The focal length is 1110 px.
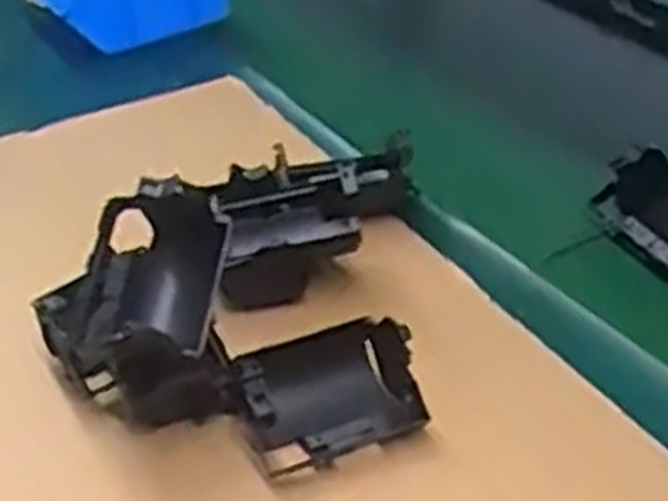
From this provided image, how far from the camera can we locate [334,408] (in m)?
0.46

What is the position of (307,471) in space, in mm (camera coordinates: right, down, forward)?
(-11, 87, 433)

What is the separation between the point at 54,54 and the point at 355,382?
54.1 centimetres

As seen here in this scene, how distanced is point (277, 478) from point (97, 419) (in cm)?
8.9

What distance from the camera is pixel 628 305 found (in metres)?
0.59

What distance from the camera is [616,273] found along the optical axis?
1.949 feet

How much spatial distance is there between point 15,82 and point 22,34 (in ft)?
0.13

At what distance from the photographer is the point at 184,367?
424 millimetres

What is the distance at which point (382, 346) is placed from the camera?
476 mm

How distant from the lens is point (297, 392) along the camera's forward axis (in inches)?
18.03

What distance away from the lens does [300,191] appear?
0.56 meters

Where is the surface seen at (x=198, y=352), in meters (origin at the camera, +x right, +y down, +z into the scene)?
(-0.052, 0.039, 0.418)

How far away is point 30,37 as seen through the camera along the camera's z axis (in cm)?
88.8

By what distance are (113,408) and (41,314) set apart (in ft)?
0.17

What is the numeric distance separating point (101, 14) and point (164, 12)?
0.05 metres

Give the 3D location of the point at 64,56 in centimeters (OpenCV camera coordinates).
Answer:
(-22.3, -16.0, 90.1)

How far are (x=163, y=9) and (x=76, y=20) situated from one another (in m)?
0.06

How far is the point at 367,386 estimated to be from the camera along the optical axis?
1.526 ft
